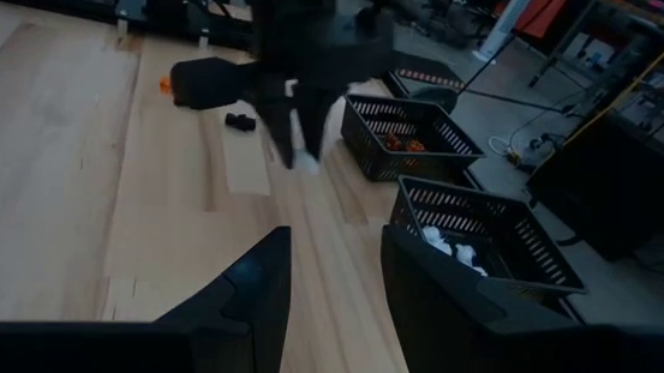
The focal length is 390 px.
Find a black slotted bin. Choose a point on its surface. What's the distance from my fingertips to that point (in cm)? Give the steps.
Where the fingertips would meet: at (335, 239), depth ≈ 10.9 cm
Black slotted bin: at (378, 116), depth ≈ 50.5 cm
Ahead = object depth - fingertip depth = 50.5 - 10.9 = 39.6 cm
Right of the fingertips ≈ 9.4 cm
Down from the fingertips ≈ -9.1 cm
Straight-line distance = √(ahead² + right² + down²) = √(39.6² + 9.4² + (-9.1)²) = 41.7 cm
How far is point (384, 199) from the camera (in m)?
0.426
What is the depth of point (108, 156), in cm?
34.3
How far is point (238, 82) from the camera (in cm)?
28.6
